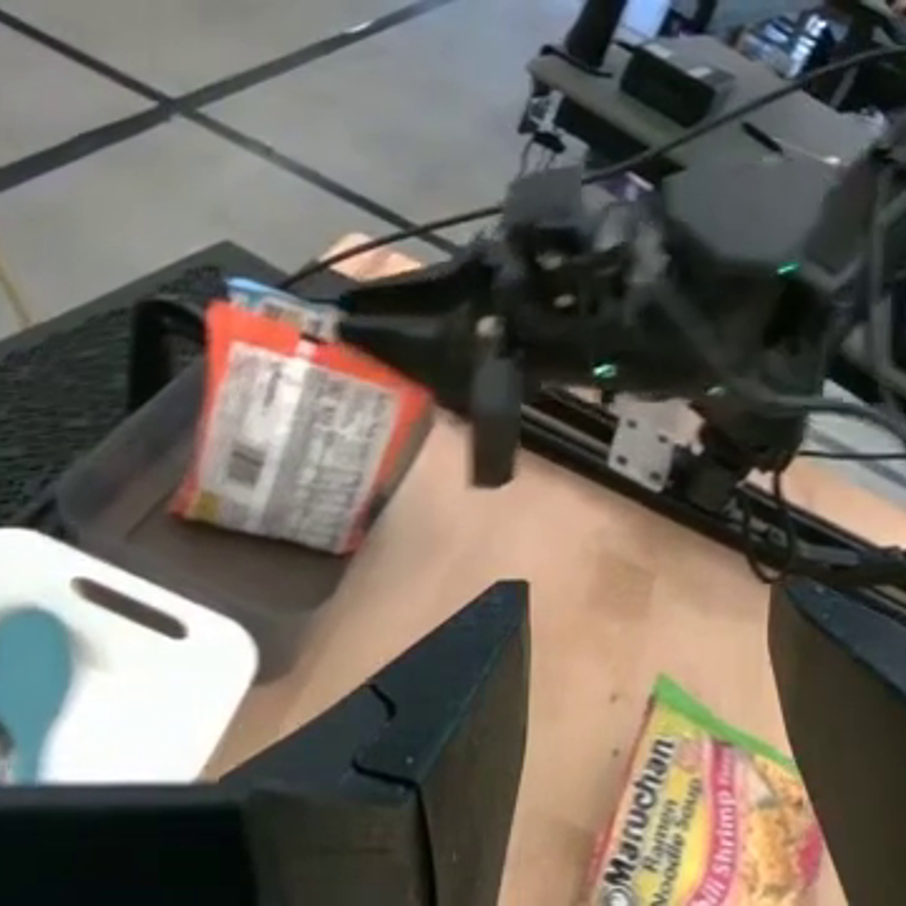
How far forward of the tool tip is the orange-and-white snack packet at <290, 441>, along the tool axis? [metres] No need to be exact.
0.33
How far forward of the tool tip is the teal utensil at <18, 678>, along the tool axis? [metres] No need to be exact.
0.22
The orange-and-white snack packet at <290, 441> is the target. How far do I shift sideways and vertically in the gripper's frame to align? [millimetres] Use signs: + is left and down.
(+163, +87)
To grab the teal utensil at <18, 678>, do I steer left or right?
left
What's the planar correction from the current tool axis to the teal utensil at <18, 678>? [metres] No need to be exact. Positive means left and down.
(+0.26, +0.16)
